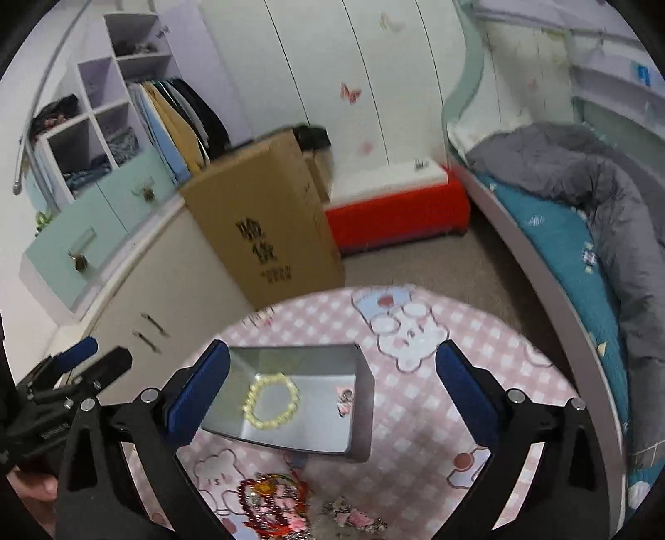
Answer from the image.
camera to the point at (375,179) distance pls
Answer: Estimated at 1325 millimetres.
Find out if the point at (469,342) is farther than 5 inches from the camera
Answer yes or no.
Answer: Yes.
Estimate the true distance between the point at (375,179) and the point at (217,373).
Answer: They're about 1377 millimetres apart.
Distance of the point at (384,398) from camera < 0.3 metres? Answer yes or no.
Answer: Yes.
